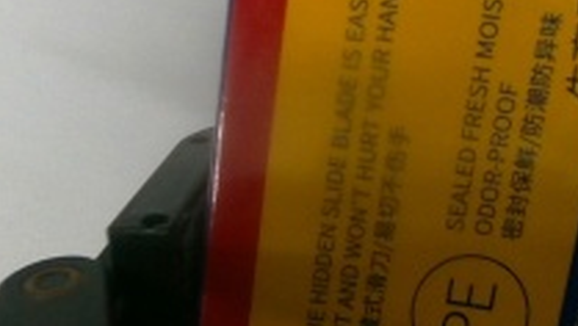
Prompt: Is the box at 490,87 less than 0.1 m away from where the picture was taken? Yes or no? Answer 'NOT_FOUND' if you can't see it.
Response: yes

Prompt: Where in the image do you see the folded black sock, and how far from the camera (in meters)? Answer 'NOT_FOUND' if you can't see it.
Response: NOT_FOUND

